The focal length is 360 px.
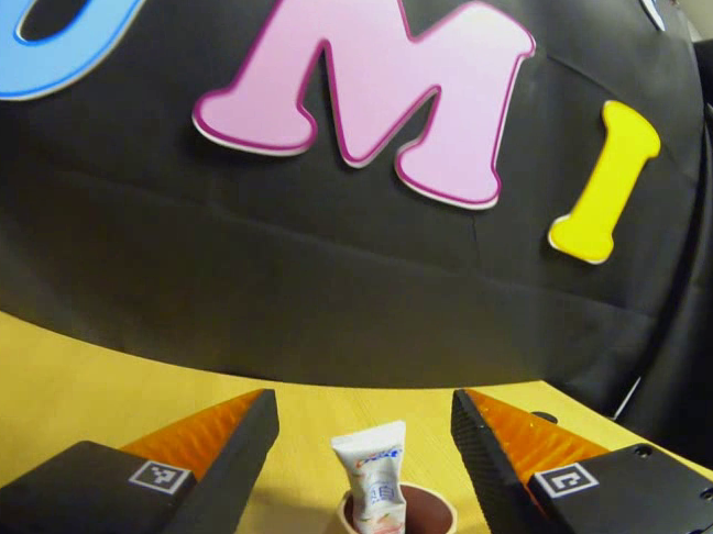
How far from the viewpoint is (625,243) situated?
50.8cm

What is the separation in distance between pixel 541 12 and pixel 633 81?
0.784 ft

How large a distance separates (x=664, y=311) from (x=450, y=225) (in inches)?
27.93

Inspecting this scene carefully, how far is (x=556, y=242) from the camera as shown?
0.465m

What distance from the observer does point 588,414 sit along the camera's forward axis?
484 mm

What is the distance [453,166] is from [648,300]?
2.077ft

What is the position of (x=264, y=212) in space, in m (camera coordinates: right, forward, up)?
(-0.091, 0.336, 0.060)

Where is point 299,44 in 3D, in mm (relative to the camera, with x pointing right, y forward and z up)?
(-58, 274, 242)

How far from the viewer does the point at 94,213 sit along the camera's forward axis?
0.286 metres

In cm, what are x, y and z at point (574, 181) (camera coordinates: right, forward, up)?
(32.2, 43.4, 13.7)

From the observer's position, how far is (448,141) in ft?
1.171

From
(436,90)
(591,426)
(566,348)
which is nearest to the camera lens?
(436,90)

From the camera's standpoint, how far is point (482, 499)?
0.090m

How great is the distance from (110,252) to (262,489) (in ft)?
1.021

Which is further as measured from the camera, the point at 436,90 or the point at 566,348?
the point at 566,348

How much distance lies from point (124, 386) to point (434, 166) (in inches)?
18.00

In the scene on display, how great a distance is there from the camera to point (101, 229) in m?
0.296

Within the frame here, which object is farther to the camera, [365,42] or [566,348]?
[566,348]

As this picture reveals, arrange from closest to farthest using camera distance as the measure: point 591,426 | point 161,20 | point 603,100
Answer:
1. point 161,20
2. point 603,100
3. point 591,426

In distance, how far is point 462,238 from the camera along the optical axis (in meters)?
0.411

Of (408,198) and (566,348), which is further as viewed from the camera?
(566,348)

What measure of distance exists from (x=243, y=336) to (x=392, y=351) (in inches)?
7.59

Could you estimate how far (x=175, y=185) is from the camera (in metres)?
0.299
